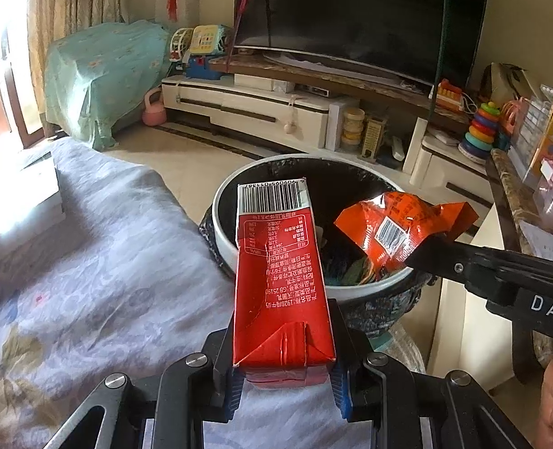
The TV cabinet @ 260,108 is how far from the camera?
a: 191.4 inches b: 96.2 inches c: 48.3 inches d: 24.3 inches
c: 48.3 inches
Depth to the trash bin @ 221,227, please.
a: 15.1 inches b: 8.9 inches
b: 8.9 inches
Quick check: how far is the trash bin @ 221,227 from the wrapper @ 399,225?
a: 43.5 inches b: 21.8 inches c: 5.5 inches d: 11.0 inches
c: 5.5 inches
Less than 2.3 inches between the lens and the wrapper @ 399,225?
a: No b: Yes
a: No
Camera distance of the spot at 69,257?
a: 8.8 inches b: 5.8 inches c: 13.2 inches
a: 8.8 inches
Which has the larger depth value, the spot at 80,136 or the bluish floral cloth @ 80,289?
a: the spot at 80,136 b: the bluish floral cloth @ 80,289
a: the spot at 80,136
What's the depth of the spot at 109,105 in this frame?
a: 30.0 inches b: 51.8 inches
b: 51.8 inches
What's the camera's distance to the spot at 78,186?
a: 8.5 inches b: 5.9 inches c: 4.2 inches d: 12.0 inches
d: 12.0 inches
